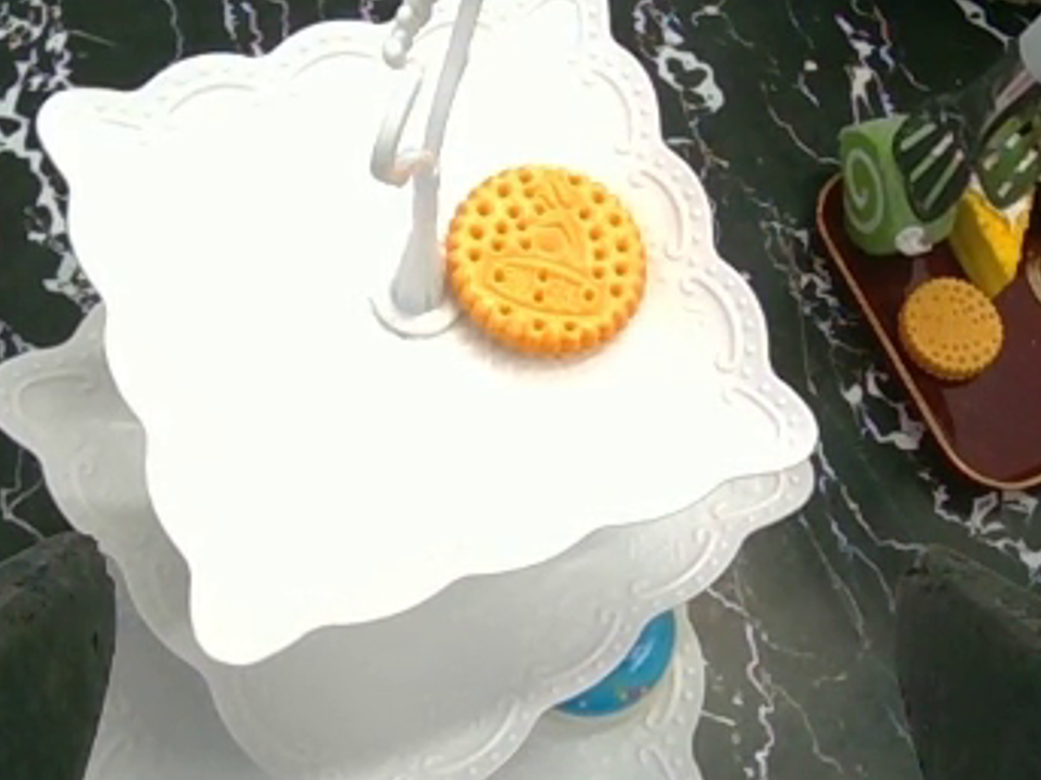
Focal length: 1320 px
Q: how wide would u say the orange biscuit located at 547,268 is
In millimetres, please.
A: 47
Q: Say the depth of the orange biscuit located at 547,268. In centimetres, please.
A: 30.9
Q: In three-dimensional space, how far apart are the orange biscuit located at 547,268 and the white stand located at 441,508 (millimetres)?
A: 63
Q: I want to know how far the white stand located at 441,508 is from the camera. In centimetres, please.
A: 29.0
